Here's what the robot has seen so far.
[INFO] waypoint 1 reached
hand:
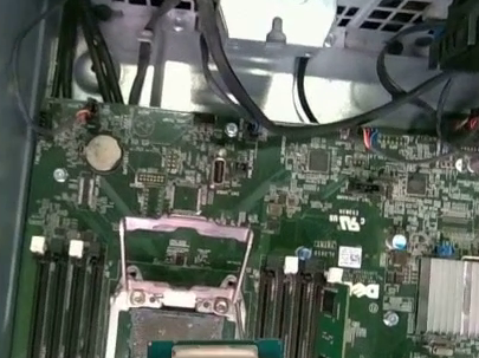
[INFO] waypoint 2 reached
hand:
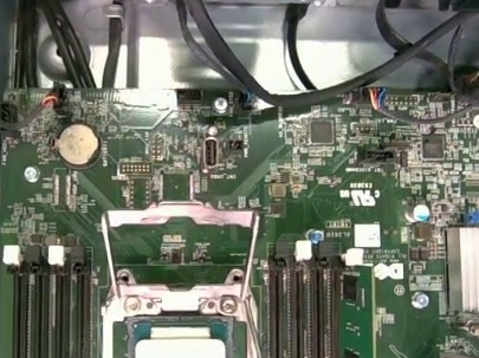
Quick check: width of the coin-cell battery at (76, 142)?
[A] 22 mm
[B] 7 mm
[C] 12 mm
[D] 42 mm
[A] 22 mm
